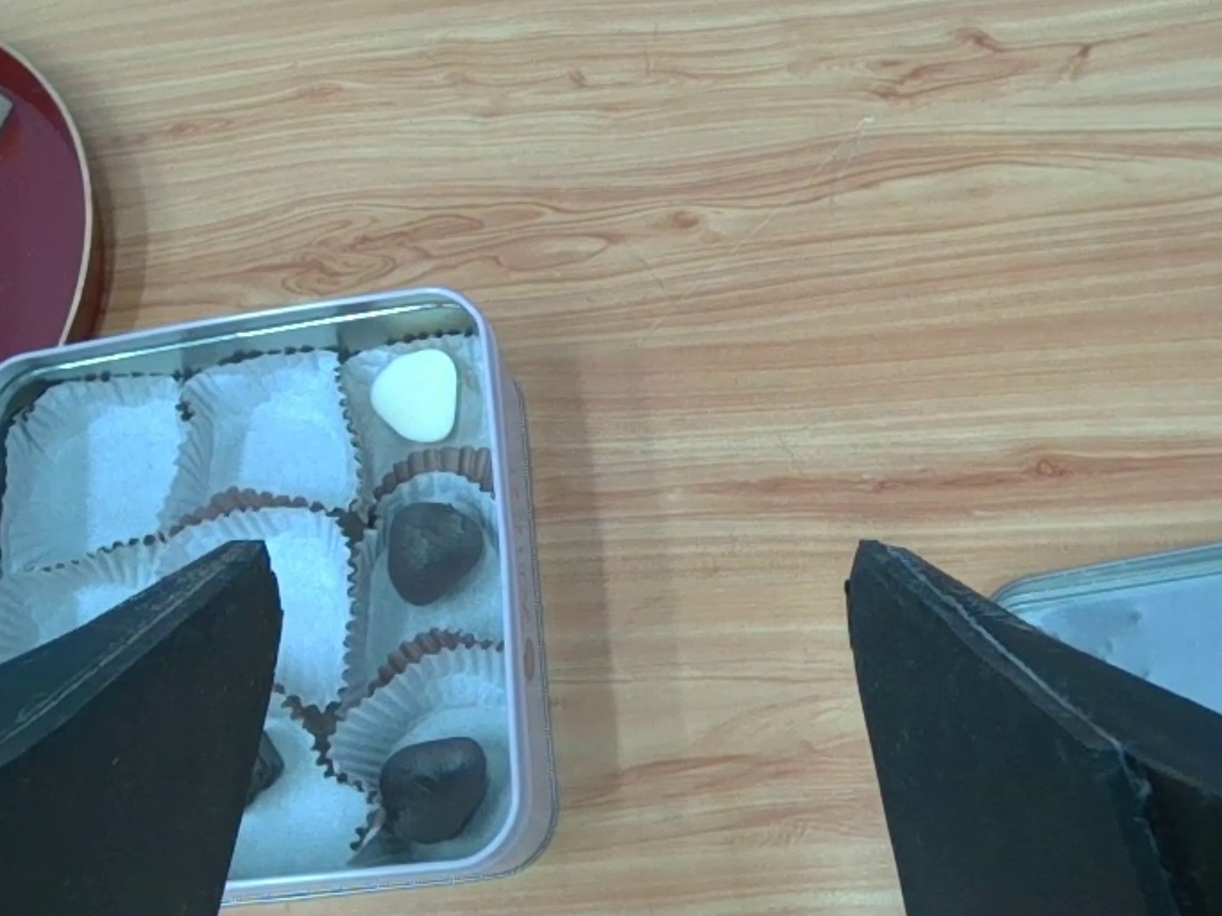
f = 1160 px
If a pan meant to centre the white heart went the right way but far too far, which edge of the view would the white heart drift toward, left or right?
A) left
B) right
B) right
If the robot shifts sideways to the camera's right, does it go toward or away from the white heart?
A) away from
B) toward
A) away from
